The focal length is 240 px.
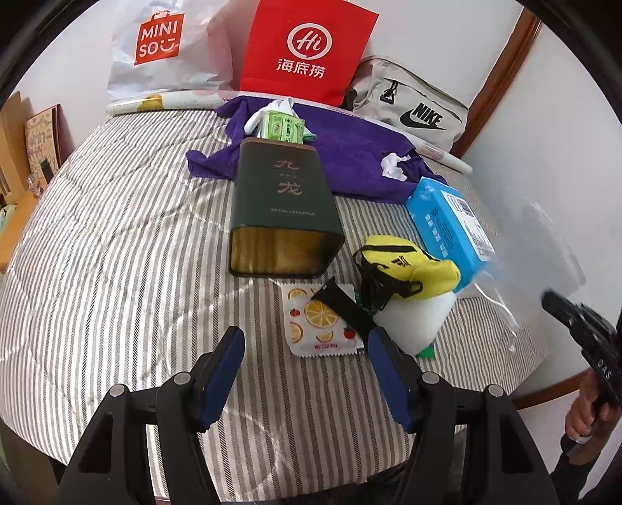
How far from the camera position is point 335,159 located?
12.62 inches

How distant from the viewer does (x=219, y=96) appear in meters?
0.308

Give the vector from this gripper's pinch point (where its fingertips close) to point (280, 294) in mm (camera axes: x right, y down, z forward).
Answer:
(-21, -15, 63)

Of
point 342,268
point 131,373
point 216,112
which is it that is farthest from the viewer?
point 216,112

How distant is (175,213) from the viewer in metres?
0.205

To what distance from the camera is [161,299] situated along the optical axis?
0.525 feet

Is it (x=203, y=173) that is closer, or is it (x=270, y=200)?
(x=270, y=200)

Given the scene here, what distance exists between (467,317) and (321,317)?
0.201 metres

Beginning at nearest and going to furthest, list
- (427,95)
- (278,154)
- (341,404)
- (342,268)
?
(341,404), (278,154), (342,268), (427,95)

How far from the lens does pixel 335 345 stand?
18.1 centimetres

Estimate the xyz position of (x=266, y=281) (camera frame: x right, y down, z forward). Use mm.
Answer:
(-34, 9, 195)

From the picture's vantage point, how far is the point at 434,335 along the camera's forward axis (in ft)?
0.550

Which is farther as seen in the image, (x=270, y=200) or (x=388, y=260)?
(x=388, y=260)

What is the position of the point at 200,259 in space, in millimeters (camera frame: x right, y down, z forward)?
(-90, -9, 188)

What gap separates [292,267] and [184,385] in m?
0.133

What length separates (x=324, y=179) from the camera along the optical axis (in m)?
0.192

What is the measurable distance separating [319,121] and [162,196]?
0.299m

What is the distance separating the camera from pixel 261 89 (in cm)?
37.8

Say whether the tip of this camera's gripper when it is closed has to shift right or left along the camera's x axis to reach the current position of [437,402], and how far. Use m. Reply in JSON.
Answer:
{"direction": "right", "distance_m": 0.042}

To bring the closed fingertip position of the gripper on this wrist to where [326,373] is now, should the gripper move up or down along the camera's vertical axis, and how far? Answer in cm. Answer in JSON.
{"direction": "down", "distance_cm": 4.4}

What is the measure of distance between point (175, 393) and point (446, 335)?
25.5 cm

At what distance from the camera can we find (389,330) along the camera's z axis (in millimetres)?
181

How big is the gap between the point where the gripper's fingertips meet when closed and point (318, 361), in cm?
5.6

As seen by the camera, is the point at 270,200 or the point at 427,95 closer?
the point at 270,200

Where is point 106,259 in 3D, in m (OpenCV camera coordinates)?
(-0.179, -0.010, 0.157)

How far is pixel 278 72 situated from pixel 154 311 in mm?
469

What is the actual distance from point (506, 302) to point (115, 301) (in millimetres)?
522
